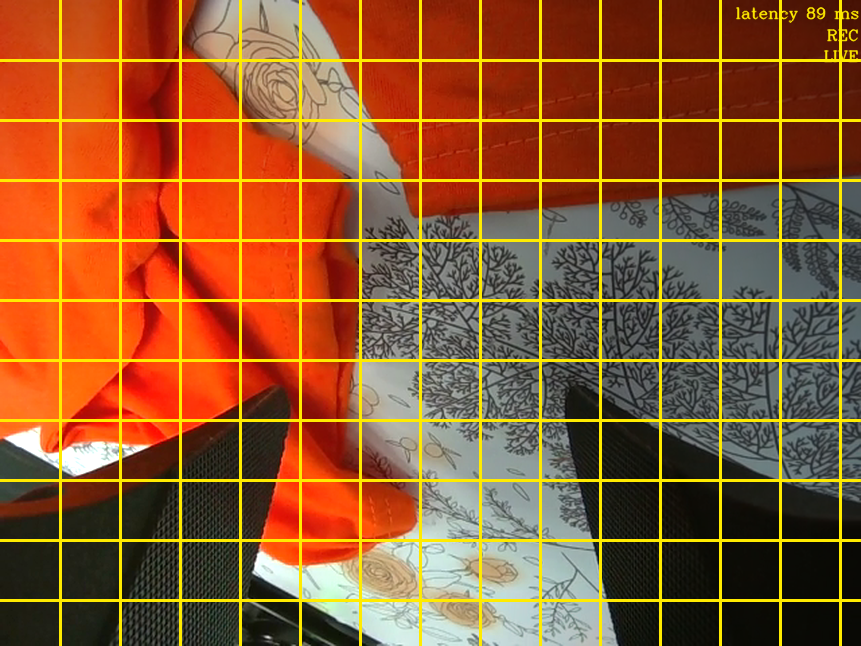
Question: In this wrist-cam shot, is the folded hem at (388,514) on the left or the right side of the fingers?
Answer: left

